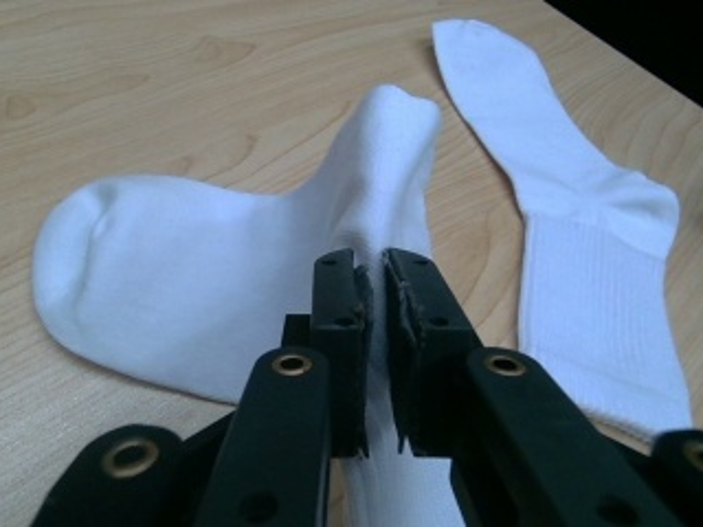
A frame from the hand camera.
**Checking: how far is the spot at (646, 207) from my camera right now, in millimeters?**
258 millimeters

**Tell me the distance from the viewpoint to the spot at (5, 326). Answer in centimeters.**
13.8 centimeters

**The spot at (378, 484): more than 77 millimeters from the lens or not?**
yes

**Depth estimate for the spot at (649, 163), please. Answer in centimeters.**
30.8 centimeters

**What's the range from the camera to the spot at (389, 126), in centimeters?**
14.8 centimeters

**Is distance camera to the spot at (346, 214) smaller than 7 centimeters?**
no

